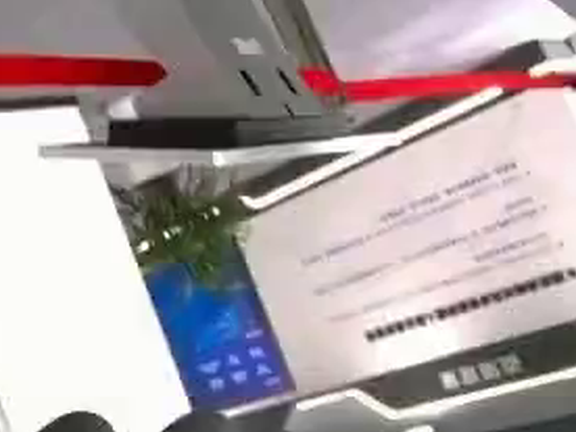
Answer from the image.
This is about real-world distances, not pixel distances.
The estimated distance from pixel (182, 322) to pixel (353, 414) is 66 in.
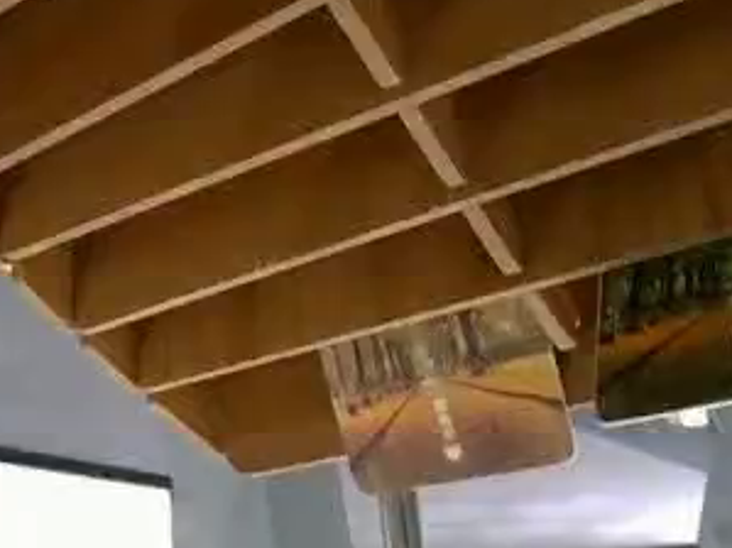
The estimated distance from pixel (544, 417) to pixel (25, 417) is 123 in.
